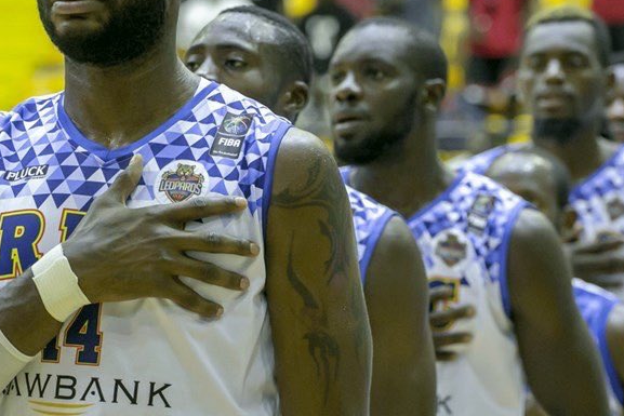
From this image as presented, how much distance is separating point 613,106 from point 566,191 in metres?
2.12

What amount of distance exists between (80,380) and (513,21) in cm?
1333

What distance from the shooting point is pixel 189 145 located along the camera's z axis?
3.00m

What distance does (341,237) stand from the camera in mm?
2988

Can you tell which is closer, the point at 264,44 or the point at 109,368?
the point at 109,368

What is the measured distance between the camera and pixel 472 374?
485 cm

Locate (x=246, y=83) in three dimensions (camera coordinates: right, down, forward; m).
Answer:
(-0.17, -0.31, 4.49)

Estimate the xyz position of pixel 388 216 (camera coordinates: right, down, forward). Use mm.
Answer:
(178, 20, 4115)

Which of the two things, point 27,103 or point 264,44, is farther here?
point 264,44

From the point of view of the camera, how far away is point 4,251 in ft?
9.82

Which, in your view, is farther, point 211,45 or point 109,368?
point 211,45

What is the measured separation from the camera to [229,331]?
2.92 m

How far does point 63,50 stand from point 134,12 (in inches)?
5.3

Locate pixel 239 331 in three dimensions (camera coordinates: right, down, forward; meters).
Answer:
(-0.12, 0.20, 2.93)

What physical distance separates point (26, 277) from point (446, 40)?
589 inches

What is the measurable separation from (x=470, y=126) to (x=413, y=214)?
28.4 ft

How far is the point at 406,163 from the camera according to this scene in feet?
16.4

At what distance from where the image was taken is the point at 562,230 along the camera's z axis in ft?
19.0

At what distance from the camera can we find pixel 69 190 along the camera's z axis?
3004 mm

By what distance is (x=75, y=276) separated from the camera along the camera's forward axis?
284 cm

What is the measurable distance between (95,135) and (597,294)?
2824mm
